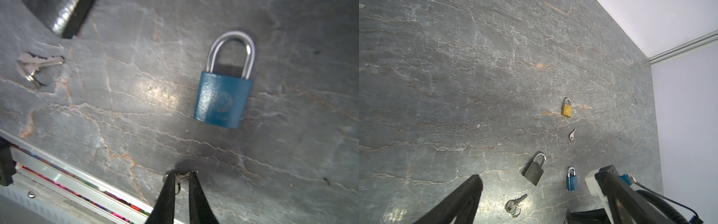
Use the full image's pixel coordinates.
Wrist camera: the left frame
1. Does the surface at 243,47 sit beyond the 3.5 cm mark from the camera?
Yes
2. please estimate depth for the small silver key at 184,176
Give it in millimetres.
99
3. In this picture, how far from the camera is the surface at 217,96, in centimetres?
6.2
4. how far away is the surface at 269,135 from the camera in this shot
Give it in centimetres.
7.4
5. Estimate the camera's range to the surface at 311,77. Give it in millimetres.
60
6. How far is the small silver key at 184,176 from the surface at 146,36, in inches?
3.8
